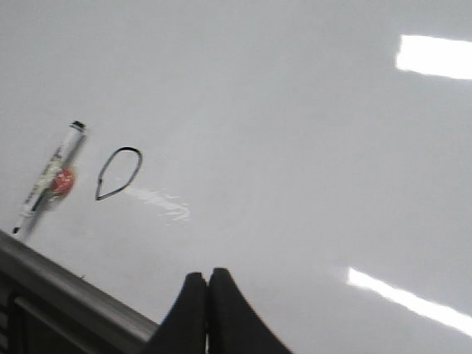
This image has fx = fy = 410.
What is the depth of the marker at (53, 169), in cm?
45.5
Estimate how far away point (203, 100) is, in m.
0.42
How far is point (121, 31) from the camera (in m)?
0.50
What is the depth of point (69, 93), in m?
0.50
